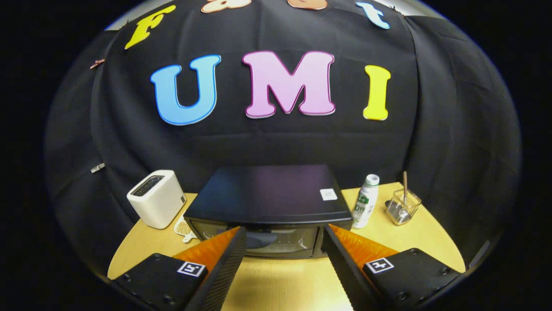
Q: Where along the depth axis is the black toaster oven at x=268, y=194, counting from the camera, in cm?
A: It's about 32.0 cm away.
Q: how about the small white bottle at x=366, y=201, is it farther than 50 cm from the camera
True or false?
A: False
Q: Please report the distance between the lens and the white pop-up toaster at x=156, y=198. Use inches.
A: Approximately 17.0 in.
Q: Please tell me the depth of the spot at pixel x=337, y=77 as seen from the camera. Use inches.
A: That's 24.5 in.
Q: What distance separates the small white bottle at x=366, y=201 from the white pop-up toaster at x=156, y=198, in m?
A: That's roughly 0.638 m.
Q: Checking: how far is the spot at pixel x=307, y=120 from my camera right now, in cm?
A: 69.3 cm, roughly.
